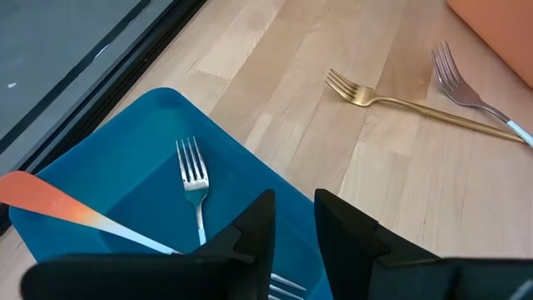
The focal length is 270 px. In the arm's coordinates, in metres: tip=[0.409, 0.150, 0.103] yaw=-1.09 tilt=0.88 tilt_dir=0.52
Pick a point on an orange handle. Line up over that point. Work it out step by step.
Orange handle: at (71, 211)
Going straight down, the gripper lands at: (290, 251)
Gap right in the image ≈ -0.139 m
Gap up in the image ≈ 0.016 m
Image right, in the arm's axes = (cos(yaw), sin(yaw)) = (cos(-1.09), sin(-1.09)) = (0.462, -0.887)
Image up, in the arm's axes = (-sin(yaw), cos(yaw)) = (0.887, 0.462)
Move = gap right × image right + gap up × image up = -0.139 × (0.462, -0.887) + 0.016 × (0.887, 0.462) = (-0.050, 0.131) m
Target = tip + move = (0.409, 0.150) + (-0.050, 0.131) = (0.359, 0.281) m
Distance to move = √((-0.050)² + 0.131²) = 0.140 m
Lined up already (within 0.02 m)? 0.140 ≥ 0.02, so no
